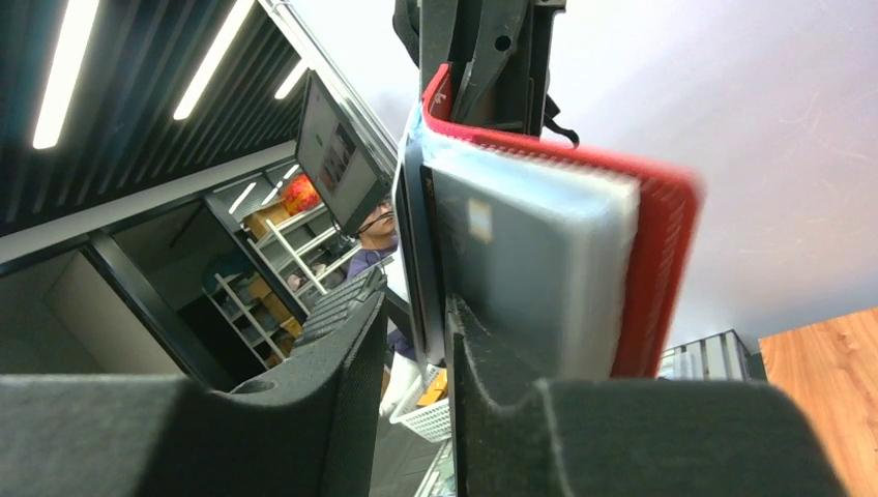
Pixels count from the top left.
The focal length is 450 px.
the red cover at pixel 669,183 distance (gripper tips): 8 cm
